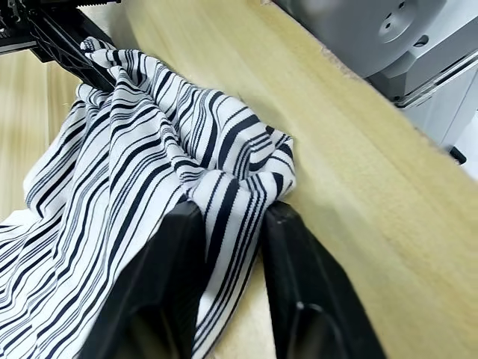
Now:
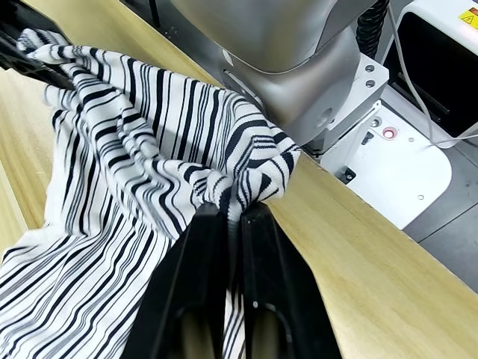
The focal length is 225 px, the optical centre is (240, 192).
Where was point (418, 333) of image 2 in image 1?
out of view
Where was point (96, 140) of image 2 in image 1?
moved
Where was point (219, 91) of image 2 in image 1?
moved
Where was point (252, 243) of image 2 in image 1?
on the gripper
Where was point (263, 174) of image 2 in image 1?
moved
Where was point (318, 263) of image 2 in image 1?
hidden
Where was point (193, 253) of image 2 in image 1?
on the gripper
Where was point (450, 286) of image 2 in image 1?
out of view
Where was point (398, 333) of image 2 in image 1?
out of view
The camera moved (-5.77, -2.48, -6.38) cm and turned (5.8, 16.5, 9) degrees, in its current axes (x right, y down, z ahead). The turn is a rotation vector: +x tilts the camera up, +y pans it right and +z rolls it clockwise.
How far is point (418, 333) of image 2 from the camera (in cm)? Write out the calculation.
Match in image 1: out of view, so can't triangulate
Depth by eye ~ 12.8 cm
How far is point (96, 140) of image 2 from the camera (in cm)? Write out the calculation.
Match in image 1: it moved, so can't triangulate
Depth by eye ~ 13.9 cm
